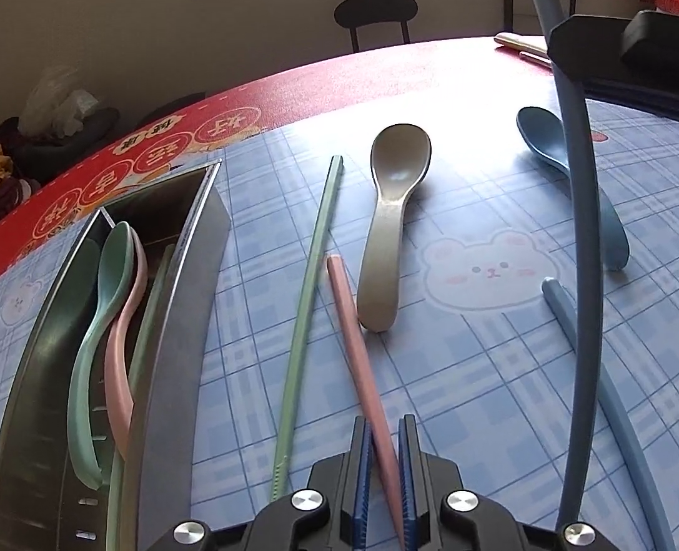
Relative to the camera, is the surface at <267, 256> nearer than the surface at <120, 409>? Return a boolean.
Answer: False
Which of these is closer to the viewer: the surface at <250, 412> or the surface at <337, 218>?
Answer: surface at <250, 412>
From the camera, how far is the surface at <443, 65>? Use inches. A rough figure will do. Number only.
Answer: 15
